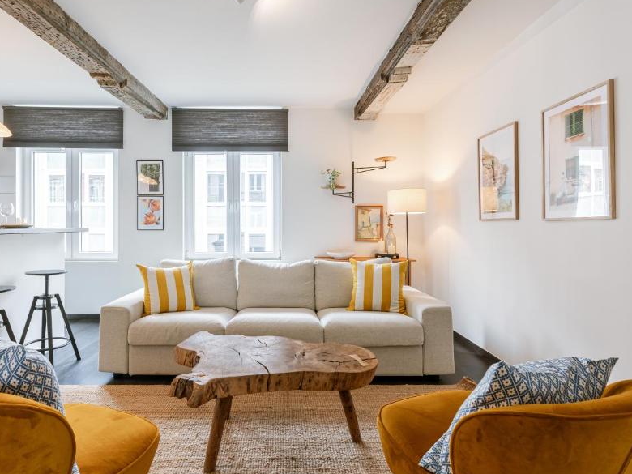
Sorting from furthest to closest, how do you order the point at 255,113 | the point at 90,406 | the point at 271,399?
the point at 255,113 > the point at 271,399 > the point at 90,406

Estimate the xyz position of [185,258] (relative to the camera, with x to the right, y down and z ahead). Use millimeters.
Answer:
(-1636, 259, 4560)

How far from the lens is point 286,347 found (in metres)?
2.20

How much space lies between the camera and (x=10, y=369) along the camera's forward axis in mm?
975

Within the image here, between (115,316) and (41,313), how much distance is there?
129cm

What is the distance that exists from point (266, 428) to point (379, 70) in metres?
3.00

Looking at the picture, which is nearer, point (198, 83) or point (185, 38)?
point (185, 38)

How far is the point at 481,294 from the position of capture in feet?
11.9

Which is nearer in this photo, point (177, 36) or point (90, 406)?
point (90, 406)

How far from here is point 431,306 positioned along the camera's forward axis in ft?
9.71

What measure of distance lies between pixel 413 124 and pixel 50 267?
14.1ft

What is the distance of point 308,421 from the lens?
7.48ft

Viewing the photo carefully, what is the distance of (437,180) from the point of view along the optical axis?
442 cm

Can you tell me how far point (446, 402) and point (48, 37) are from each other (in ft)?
10.4

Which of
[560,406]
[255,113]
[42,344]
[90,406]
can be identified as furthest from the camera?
[255,113]

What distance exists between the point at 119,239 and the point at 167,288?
6.06 feet

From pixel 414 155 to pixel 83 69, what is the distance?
366cm

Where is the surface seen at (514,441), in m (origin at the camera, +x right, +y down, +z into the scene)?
(0.46, 0.48, 0.96)

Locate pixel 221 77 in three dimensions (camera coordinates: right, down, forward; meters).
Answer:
(-0.92, -1.54, 3.53)

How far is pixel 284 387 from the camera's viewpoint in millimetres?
1826

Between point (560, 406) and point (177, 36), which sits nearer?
point (560, 406)

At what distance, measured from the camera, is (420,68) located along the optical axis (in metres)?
3.41

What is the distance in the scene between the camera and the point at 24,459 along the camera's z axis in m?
0.88
